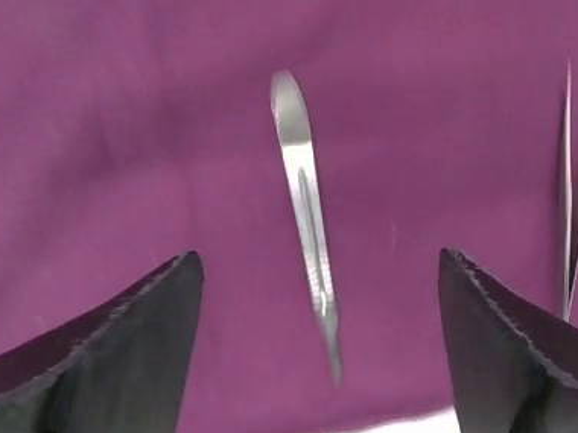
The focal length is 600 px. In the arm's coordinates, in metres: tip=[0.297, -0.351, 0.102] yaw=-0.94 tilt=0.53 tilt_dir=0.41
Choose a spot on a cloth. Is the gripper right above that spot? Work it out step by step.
Cloth: pixel (85, 5)
Going straight down, the gripper lands at: (301, 158)
Gap right in the picture ≈ -0.071 m
Gap up in the picture ≈ 0.057 m
Picture right, in the arm's axes = (cos(yaw), sin(yaw)) = (cos(-0.94), sin(-0.94)) = (0.590, -0.808)
Picture up, in the arm's axes = (-sin(yaw), cos(yaw)) = (0.808, 0.590)
Move = gap right × picture right + gap up × picture up = -0.071 × (0.590, -0.808) + 0.057 × (0.808, 0.590) = (0.004, 0.091) m
Target = tip + move = (0.297, -0.351) + (0.004, 0.091) = (0.301, -0.260) m
Length of the move = √(0.004² + 0.091²) = 0.091 m
Lined up (within 0.02 m)? 0.091 ≥ 0.02, so no
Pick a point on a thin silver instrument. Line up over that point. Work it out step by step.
Thin silver instrument: pixel (288, 104)
Going straight down, the gripper lands at: (301, 158)
Gap right in the picture ≈ -0.005 m
Gap up in the picture ≈ 0.022 m
Picture right, in the arm's axes = (cos(yaw), sin(yaw)) = (cos(-0.94), sin(-0.94)) = (0.590, -0.808)
Picture up, in the arm's axes = (-sin(yaw), cos(yaw)) = (0.808, 0.590)
Move = gap right × picture right + gap up × picture up = -0.005 × (0.590, -0.808) + 0.022 × (0.808, 0.590) = (0.015, 0.017) m
Target = tip + move = (0.297, -0.351) + (0.015, 0.017) = (0.312, -0.334) m
Length of the move = √(0.015² + 0.017²) = 0.023 m
Lined up before moving (within 0.02 m)? 0.023 ≥ 0.02, so no
